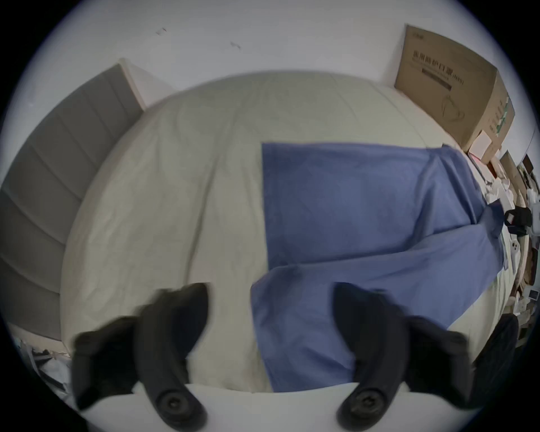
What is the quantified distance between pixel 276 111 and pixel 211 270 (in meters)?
0.35

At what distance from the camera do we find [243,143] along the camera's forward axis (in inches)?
10.56

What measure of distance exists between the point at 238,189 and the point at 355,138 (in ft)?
0.80

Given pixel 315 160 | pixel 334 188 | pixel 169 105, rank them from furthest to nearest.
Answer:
pixel 169 105
pixel 315 160
pixel 334 188

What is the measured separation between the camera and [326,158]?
236 mm

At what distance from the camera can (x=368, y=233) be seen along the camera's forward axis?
0.17m

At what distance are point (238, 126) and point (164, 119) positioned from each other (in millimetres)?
326

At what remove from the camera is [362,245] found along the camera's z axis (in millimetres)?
169

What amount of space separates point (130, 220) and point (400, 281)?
1.386 feet

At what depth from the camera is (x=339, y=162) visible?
231 millimetres

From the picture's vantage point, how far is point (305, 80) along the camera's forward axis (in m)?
0.45

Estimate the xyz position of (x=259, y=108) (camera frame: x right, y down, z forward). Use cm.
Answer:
(-2.6, -26.8, 33.7)

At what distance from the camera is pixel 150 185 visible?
0.25 meters

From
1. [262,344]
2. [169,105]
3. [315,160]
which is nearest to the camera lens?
[262,344]

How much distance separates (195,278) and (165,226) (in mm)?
94

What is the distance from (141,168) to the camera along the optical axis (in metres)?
0.28

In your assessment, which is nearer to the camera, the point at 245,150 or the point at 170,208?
the point at 170,208

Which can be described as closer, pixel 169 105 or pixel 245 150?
pixel 245 150

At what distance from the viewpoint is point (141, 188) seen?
246 millimetres

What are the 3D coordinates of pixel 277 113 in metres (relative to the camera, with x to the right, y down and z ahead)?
(0.017, -0.236, 0.316)

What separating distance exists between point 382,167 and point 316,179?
13.3cm

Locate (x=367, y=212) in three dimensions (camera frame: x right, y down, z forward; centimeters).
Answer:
(12.9, -0.5, 18.8)

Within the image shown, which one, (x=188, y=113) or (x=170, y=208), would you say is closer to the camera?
(x=170, y=208)
